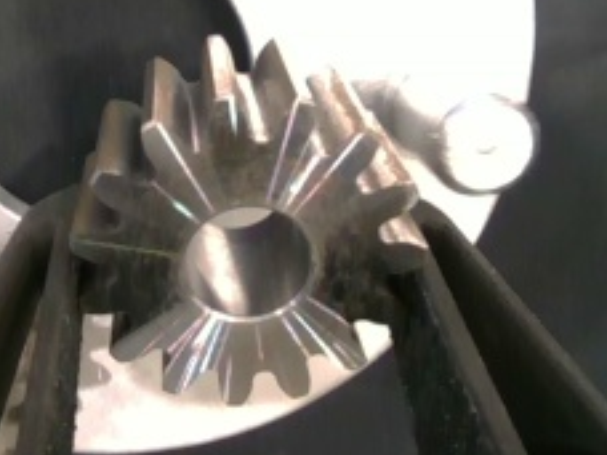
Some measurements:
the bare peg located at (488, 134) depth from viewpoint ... 134mm
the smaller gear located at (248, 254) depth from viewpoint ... 111mm
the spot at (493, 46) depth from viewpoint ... 138mm
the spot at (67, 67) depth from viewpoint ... 138mm
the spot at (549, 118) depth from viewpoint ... 155mm
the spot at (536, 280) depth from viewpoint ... 167mm
